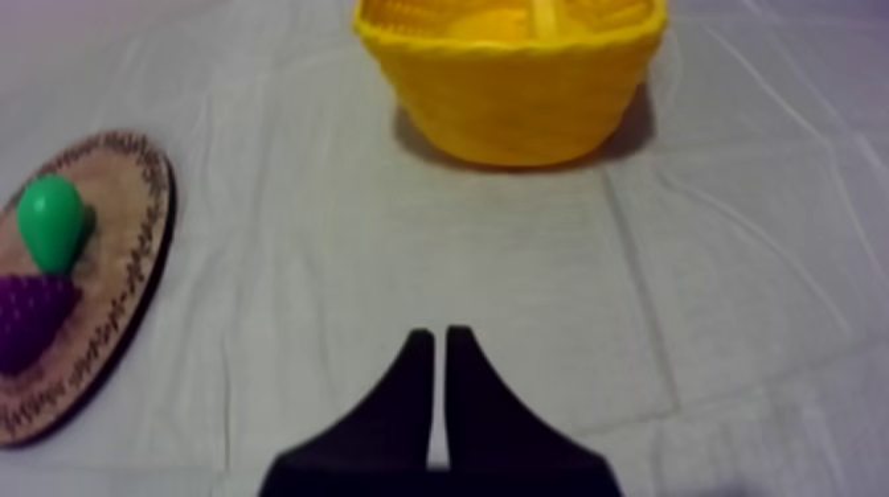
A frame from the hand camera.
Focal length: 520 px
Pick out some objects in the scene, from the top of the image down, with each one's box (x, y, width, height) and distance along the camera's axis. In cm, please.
- yellow woven basket: [356, 0, 311, 167], 25.3 cm
- brown round board: [0, 131, 176, 316], 36.9 cm
- green toy pear: [17, 176, 70, 99], 30.9 cm
- purple toy grapes: [0, 275, 81, 100], 28.0 cm

